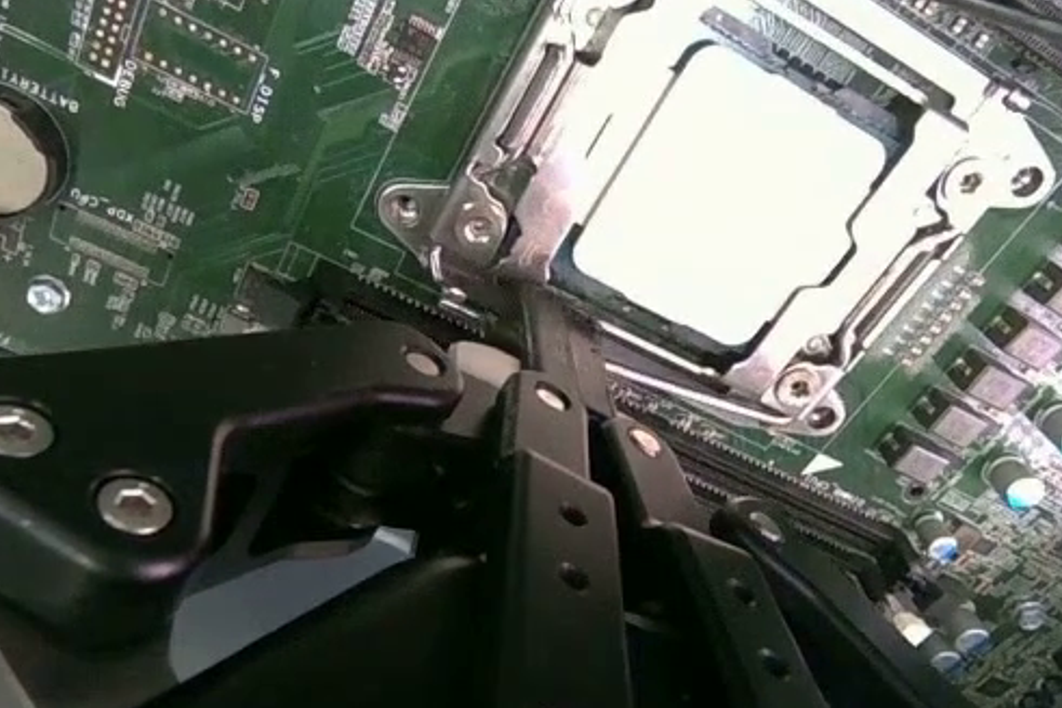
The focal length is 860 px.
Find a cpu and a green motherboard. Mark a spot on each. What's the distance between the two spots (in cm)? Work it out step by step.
Cpu: at (734, 195), depth ≈ 14.4 cm
Green motherboard: at (249, 111), depth ≈ 14.5 cm
Difference in the image plane ≈ 8.3 cm
Depth difference = 14.5 - 14.4 = 0.1 cm
Total distance = sqrt(difference in the image plane^2 + depth difference^2) = sqrt(8.3^2 + 0.1^2) = 8.3 cm
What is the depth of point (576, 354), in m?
0.14
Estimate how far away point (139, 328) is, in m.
0.17
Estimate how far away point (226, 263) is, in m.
0.16
